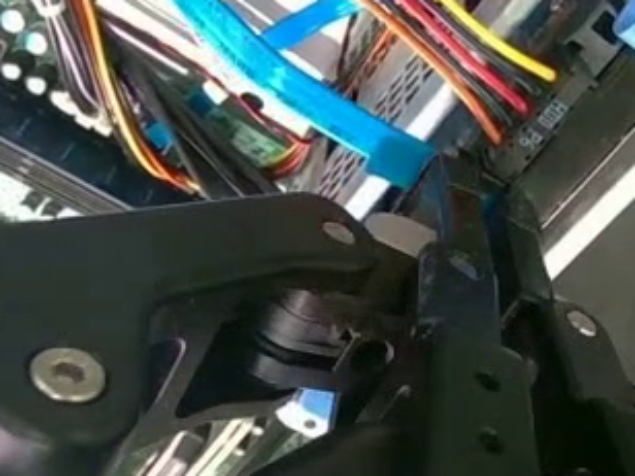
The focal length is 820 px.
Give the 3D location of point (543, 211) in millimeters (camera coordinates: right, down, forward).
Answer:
(46, -6, 164)

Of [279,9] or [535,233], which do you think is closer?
[535,233]

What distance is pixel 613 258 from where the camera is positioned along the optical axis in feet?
0.849

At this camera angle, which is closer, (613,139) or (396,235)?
(396,235)

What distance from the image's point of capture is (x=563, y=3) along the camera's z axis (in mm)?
147

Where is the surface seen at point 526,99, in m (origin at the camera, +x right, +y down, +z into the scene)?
(0.039, -0.026, 0.151)

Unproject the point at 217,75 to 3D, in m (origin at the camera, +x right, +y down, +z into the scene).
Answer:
(-0.029, -0.048, 0.249)

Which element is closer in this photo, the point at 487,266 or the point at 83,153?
the point at 487,266

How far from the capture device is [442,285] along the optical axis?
0.370ft

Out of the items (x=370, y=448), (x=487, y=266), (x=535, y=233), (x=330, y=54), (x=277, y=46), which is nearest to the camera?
(x=370, y=448)

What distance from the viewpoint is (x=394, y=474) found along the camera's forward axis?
0.272ft

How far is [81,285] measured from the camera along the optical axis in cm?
8.7

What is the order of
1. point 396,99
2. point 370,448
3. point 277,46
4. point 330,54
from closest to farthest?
point 370,448 < point 396,99 < point 277,46 < point 330,54

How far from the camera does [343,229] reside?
0.117 metres

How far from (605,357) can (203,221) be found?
2.49 inches

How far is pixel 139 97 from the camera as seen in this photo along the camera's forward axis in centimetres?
25.5

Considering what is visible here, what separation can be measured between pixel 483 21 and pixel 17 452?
12.1 centimetres

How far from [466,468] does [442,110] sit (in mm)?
99

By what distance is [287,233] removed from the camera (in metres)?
0.110

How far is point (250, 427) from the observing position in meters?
0.385

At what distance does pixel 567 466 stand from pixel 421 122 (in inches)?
3.27

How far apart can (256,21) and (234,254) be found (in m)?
0.219

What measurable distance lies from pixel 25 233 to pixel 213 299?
0.071 ft
